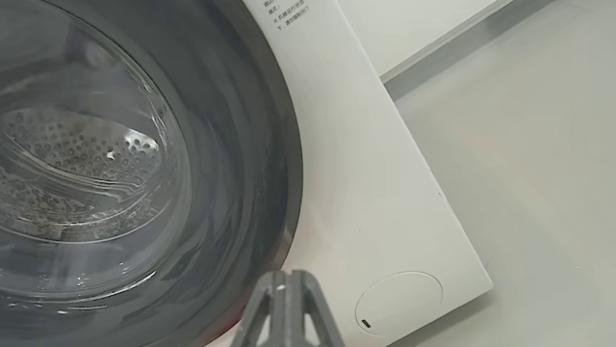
Which of these is closer to the viewer: the point at (x=455, y=161) or the point at (x=97, y=109)?
Answer:
point at (x=97, y=109)
How far does the camera sit from the point at (x=140, y=218), in millimetres? Number only.
Answer:
498
Which is nearest the camera out of the point at (x=490, y=214) and the point at (x=211, y=60)?
Answer:
point at (x=211, y=60)
Kindly provide the distance between the point at (x=455, y=161) and the point at (x=211, y=60). Measure in millimetres. Number only.
Answer:
624
Please report the distance between the lens and the point at (x=172, y=204). Measure in millimetres. Number only.
Answer:
485
How distant is the point at (x=490, y=214) from the point at (x=288, y=165), in millimetres? Number only.
Answer:
446
how far away is the point at (x=288, y=165) from the camera in this shot
Measure in millimetres. Number only.
Answer:
448
